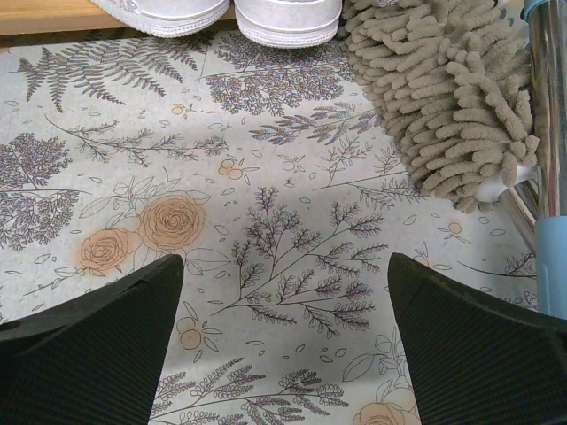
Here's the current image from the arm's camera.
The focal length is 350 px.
[request] How far is it from the spot at pixel (54, 170) over to the spot at pixel (70, 243)? (in metres)
[reply] It comes to 0.054 m.
[request] What's the distance to the spot at pixel (54, 170) from the camera position? (in metres)
[reply] 0.212 m from the camera.
[request] Okay, how far behind the spot at pixel (55, 391) does the spot at pixel (70, 243) sit? (in metres)
[reply] Around 0.124 m, I think.
[request] Distance of the spot at pixel (83, 215) from the lens? (in metres)
[reply] 0.200 m from the camera.
[request] how far away is the spot at pixel (112, 345) from the spot at pixel (318, 338)
(in metres)
[reply] ~0.116 m
[request] The spot at pixel (83, 215) to the spot at pixel (55, 391), how far? (in metres)
[reply] About 0.155 m, straight-line.
[request] in the picture how much farther away the spot at pixel (318, 338) is than the spot at pixel (112, 345)
(in metres)
[reply] by 0.093 m
[request] Say the depth of the spot at pixel (431, 367). (in metres)
[reply] I'd estimate 0.105 m.
